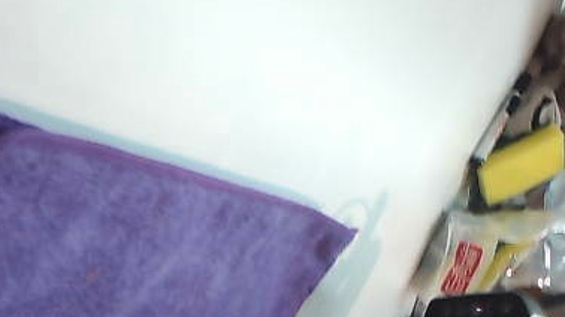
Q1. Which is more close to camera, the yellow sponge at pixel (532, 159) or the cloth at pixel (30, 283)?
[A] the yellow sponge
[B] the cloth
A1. [B] the cloth

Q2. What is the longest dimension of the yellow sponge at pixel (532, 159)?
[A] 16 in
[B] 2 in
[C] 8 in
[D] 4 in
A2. [D] 4 in

